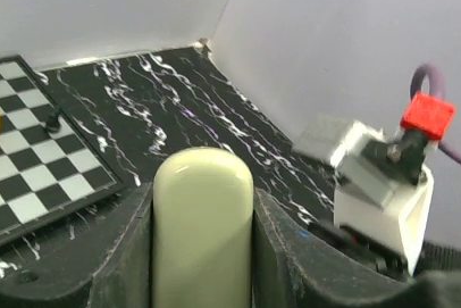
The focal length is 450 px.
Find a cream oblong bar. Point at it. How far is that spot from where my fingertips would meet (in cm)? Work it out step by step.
Where the fingertips would meet: at (202, 197), depth ≈ 14.9 cm
Cream oblong bar: at (202, 184), depth ≈ 11.9 cm
Forward = object depth - fingertip depth = 11.9 - 14.9 = -3.0 cm
Right of the fingertips ≈ 0.0 cm
Down from the fingertips ≈ -0.7 cm
Total distance = √(forward² + right² + down²) = √((-3.0)² + 0.0² + (-0.7)²) = 3.1 cm
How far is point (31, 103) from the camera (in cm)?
67.9
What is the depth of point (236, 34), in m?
0.990
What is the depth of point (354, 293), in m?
0.063
